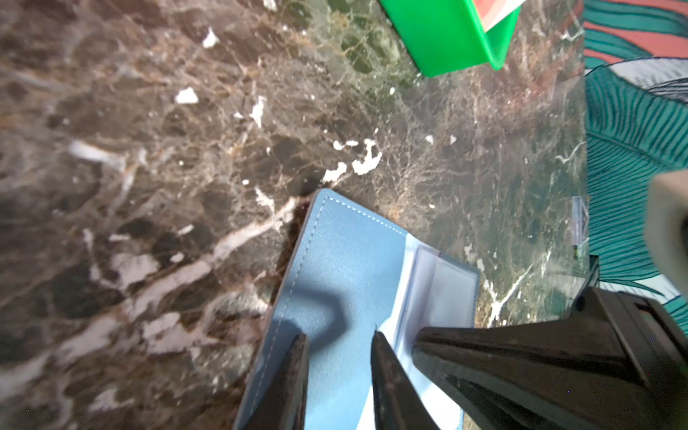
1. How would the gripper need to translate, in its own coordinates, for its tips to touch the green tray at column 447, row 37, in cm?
5.4 cm to the right; 10.5 cm up; 7.7 cm forward
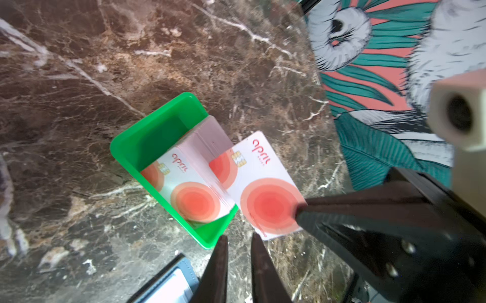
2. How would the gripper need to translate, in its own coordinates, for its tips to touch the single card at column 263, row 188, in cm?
1.8 cm to the right; 0.8 cm up; 3.4 cm forward
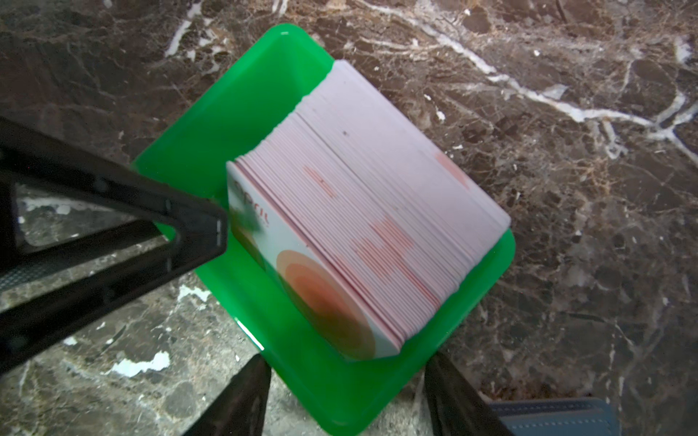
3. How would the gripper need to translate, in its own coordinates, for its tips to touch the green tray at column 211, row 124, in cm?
6.0 cm to the left; 7.6 cm up; 5.2 cm forward
